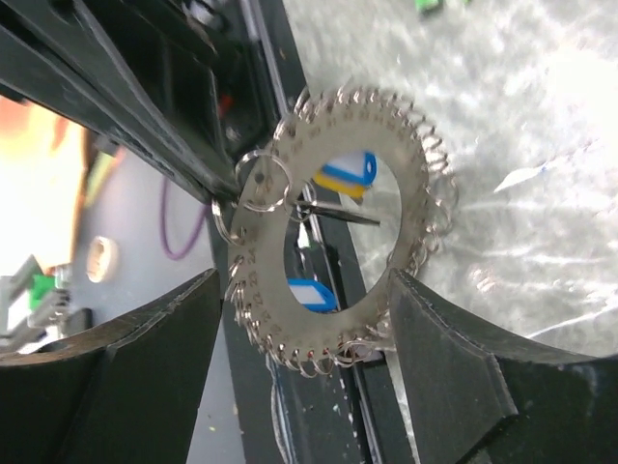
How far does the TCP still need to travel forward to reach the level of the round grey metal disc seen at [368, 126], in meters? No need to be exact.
0.07 meters
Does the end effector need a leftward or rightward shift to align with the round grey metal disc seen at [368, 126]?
right
